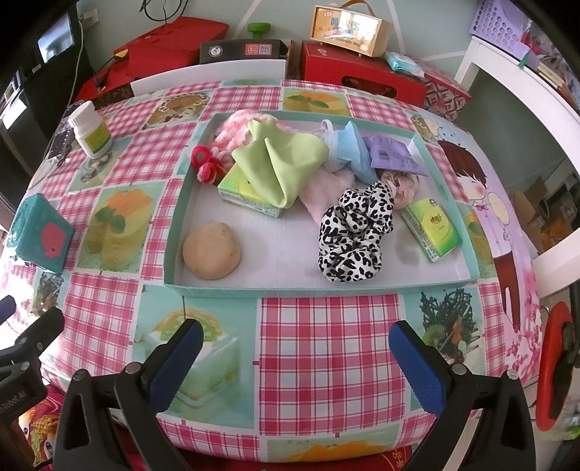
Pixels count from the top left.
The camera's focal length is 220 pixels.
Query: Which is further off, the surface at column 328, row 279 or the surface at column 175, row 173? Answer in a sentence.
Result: When the surface at column 328, row 279 and the surface at column 175, row 173 are compared by camera distance, the farther is the surface at column 175, row 173.
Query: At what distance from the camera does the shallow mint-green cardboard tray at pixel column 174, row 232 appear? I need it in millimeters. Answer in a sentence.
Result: The shallow mint-green cardboard tray at pixel column 174, row 232 appears at a camera distance of 166 mm.
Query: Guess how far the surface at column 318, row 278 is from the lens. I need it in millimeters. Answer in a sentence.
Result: The camera is separated from the surface at column 318, row 278 by 183 mm.
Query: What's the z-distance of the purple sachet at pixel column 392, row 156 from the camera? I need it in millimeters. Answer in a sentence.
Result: In camera coordinates, the purple sachet at pixel column 392, row 156 has a depth of 195 mm.
